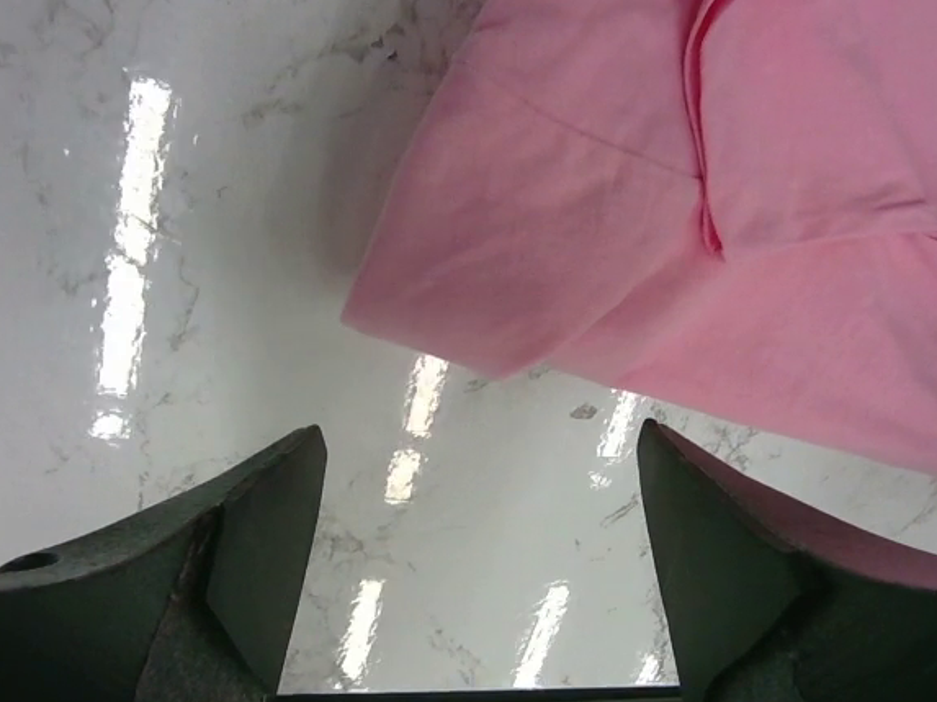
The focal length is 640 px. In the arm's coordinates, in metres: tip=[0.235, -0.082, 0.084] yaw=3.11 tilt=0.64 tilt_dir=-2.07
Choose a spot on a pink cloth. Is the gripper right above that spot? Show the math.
Pink cloth: pixel (702, 189)
Spot straight below the gripper: (408, 351)
Offset right in the image ≈ 0.093 m
Offset up in the image ≈ 0.053 m
Image right, in the arm's axes = (cos(yaw), sin(yaw)) = (cos(3.11), sin(3.11)) = (-1.000, 0.032)
Image up, in the arm's axes = (-sin(yaw), cos(yaw)) = (-0.032, -1.000)
Move = offset right × image right + offset up × image up = 0.093 × (-1.000, 0.032) + 0.053 × (-0.032, -1.000) = (-0.095, -0.050) m
New position = tip + move = (0.235, -0.082) + (-0.095, -0.050) = (0.140, -0.132) m
Length of the move = √((-0.095)² + (-0.050)²) = 0.107 m
Lined up (within 0.02 m)? 0.107 ≥ 0.02, so no
